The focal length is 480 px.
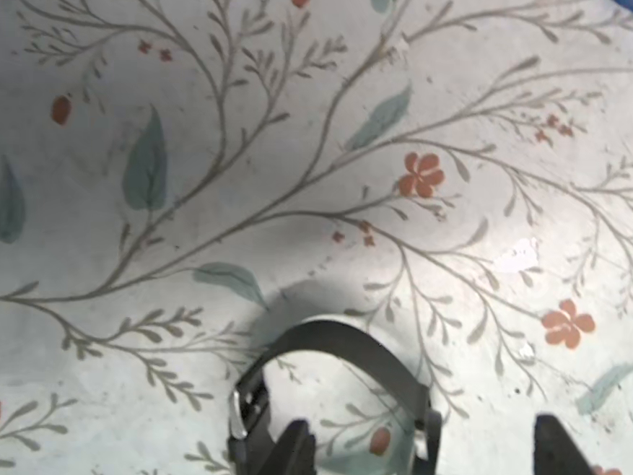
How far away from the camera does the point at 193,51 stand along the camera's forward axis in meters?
0.16

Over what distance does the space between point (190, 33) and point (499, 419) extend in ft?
0.53

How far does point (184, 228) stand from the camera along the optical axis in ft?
0.56

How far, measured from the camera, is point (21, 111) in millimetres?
168

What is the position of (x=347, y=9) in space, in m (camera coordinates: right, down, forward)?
(0.010, -0.067, 0.147)

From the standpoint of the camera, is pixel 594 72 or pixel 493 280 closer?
pixel 594 72

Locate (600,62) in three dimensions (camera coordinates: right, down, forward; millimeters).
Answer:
(93, -53, 140)

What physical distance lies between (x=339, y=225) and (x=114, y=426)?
10.1 centimetres

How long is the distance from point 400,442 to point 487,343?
46mm

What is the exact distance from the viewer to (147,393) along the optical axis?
0.619ft

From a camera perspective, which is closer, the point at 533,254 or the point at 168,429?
the point at 533,254

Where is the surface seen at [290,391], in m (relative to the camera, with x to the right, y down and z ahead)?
(-0.007, 0.049, 0.183)

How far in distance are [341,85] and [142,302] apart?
0.09 m

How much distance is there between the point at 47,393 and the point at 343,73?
142mm

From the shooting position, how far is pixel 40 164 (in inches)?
6.76

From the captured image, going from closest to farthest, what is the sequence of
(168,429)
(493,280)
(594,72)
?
(594,72) → (493,280) → (168,429)

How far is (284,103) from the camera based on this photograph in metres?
0.16

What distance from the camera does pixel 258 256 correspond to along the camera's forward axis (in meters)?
0.17

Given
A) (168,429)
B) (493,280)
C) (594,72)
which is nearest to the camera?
(594,72)

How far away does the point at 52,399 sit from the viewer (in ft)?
0.63

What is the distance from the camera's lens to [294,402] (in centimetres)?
18.3

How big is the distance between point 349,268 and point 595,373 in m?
0.10
